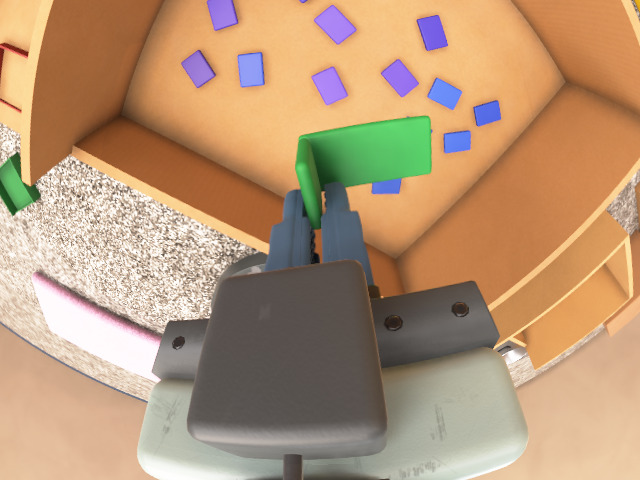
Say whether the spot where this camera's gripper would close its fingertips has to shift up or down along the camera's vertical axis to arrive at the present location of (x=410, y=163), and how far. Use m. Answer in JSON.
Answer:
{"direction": "up", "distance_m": 0.023}

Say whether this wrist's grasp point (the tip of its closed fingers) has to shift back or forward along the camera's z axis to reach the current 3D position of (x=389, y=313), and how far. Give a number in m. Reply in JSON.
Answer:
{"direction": "back", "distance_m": 0.088}

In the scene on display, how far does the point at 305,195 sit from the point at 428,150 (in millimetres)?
74

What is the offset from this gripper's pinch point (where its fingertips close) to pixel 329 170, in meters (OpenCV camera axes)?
(0.005, -0.019, -0.009)

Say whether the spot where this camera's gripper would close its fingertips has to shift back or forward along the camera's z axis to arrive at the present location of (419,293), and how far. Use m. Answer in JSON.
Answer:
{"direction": "back", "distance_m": 0.085}

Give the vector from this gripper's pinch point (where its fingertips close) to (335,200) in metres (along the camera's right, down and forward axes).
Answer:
(0.008, 0.000, -0.025)

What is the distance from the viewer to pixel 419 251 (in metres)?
0.60

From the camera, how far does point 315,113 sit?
44.4 cm

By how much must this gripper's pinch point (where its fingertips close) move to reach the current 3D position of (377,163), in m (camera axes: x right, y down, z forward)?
(0.031, -0.023, -0.011)

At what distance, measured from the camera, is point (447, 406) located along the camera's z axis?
47 mm

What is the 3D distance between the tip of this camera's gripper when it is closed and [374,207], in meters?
0.43

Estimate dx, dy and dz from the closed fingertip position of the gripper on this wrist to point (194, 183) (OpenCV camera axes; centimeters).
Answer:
(-20.0, -7.2, 26.3)

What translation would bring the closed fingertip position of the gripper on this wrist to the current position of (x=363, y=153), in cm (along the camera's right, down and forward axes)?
(2.3, -2.7, -1.5)

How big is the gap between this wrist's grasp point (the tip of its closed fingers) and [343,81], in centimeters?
34.6

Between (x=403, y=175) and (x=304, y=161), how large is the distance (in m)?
0.07

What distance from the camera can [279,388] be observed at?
38 millimetres

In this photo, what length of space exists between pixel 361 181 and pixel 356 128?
31 millimetres

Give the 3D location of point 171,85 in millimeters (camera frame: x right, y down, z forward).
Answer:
(-253, -264, 393)

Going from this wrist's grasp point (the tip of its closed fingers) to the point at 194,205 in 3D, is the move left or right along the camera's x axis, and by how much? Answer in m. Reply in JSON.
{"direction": "left", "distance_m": 0.183}

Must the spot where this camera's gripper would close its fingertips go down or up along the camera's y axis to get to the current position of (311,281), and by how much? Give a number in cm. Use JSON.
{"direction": "down", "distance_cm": 2.6}
